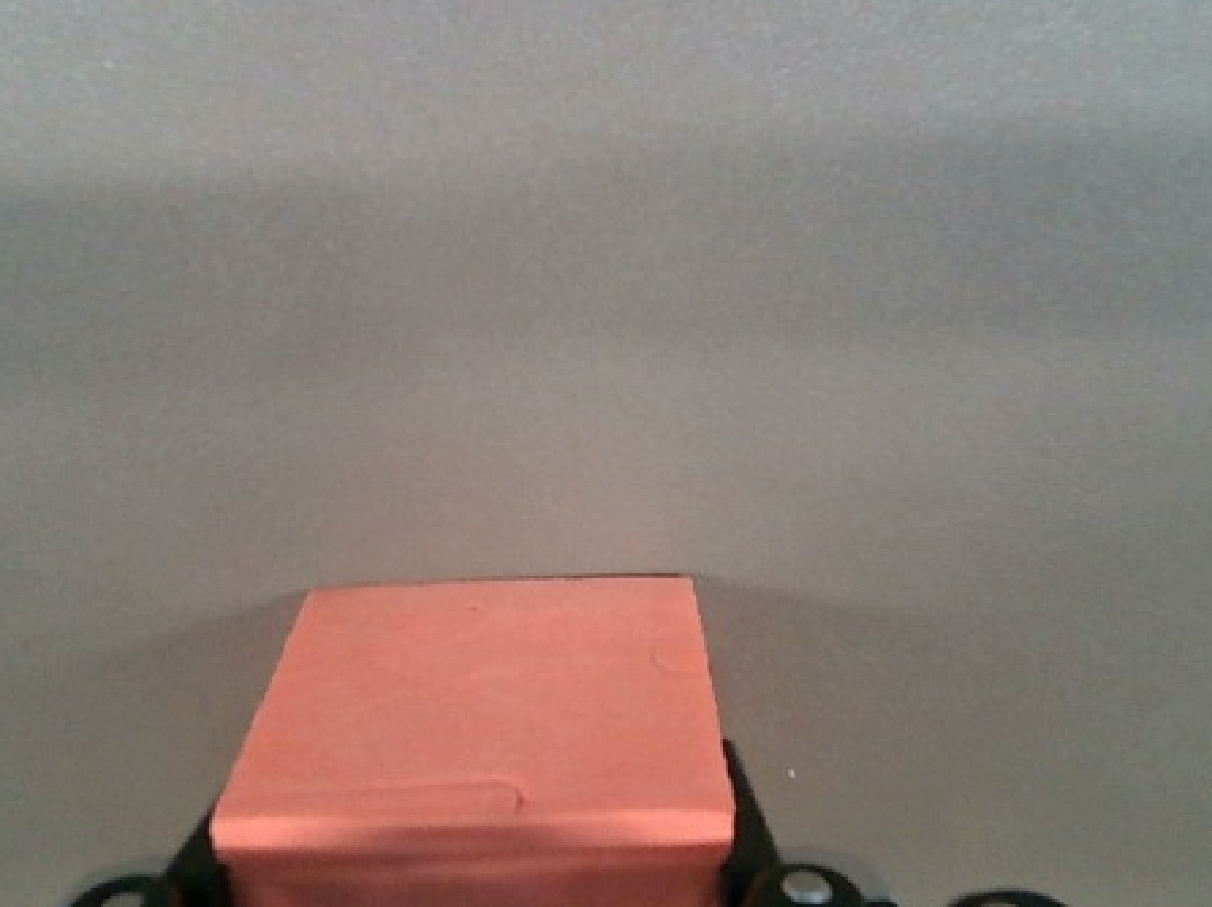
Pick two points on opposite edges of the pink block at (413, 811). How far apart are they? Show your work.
Physical size ~ 5.8 cm
Edges: (216, 811), (732, 811)
Size in pixels = 732 - 216 = 516 px
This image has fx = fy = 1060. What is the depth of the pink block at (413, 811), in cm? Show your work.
Distance from the camera = focal length * physical size / size in pixels = 1060 * 5.8 / 516 = 11.9 cm
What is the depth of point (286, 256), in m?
0.154
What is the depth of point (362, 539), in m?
0.167
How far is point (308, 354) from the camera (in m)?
0.158
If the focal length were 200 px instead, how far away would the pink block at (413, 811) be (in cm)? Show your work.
Distance from the camera = focal length * physical size / size in pixels = 200 * 5.8 / 516 = 2.2 cm
